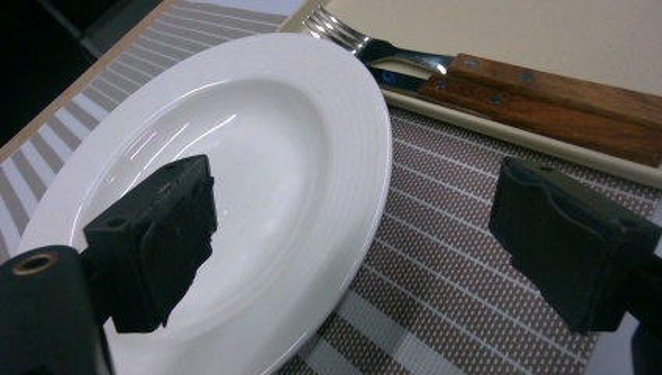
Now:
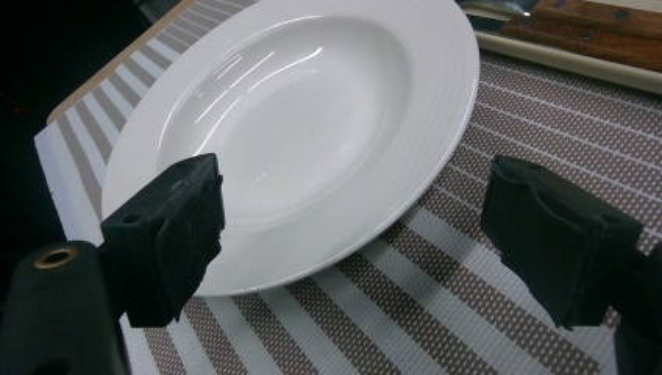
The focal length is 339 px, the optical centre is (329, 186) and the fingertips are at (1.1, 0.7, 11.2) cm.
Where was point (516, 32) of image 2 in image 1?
[432, 93]
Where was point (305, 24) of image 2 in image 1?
[218, 89]
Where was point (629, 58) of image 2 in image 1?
[537, 125]
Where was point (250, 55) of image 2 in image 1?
[165, 127]
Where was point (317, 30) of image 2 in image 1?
[230, 96]
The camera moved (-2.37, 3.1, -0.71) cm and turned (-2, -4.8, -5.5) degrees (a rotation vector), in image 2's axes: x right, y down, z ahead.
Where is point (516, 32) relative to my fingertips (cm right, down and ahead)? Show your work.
Match in image 1: (432, 93)
Lens distortion: small
Without the rotation = (432, 93) rotated by (2, 4.8, 5.5) degrees = (475, 89)
Parallax in y = 89 - 32 = 57 px
Pixels from centre = 89 - 186 = -97 px
Depth = (focal length · move down - pixels from centre · move ahead) / parallax = (339 · 3.1 - (-97) · (-0.71)) / 57 = (1050.9 - 68.87) / 57 = 982.03 / 57 = 17.2 cm
Right of the camera = (x - centre x) · depth / focal length = (516 - 329) · 17.2 / 339 = 9.5 cm
Down from the camera = (y - centre y) · depth / focal length = (32 - 186) · 17.2 / 339 = -7.8 cm
Offset = (right, down, depth) - fingertips = (9.5, -7.8, 17.2) - (1.1, 0.7, 11.2) = (8.4, -8.5, 6.0) cm
Between the fingers? no
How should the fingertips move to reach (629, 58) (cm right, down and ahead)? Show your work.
Match in image 1: (537, 125)
Lens distortion: small
Without the rotation = (537, 125) rotated by (2, 4.8, 5.5) degrees = (586, 132)
Parallax in y = 132 - 58 = 74 px
Pixels from centre = 132 - 186 = -54 px
Depth = (focal length · move down - pixels from centre · move ahead) / parallax = (339 · 3.1 - (-54) · (-0.71)) / 74 = (1050.9 - 38.34) / 74 = 1012.56 / 74 = 13.7 cm
Right of the camera ≈ 12.3 cm
Down from the camera ≈ -5.2 cm
Offset = (right, down, depth) - fingertips = (12.3, -5.2, 13.7) - (1.1, 0.7, 11.2) = (11.2, -5.9, 2.5) cm
Between the fingers? no
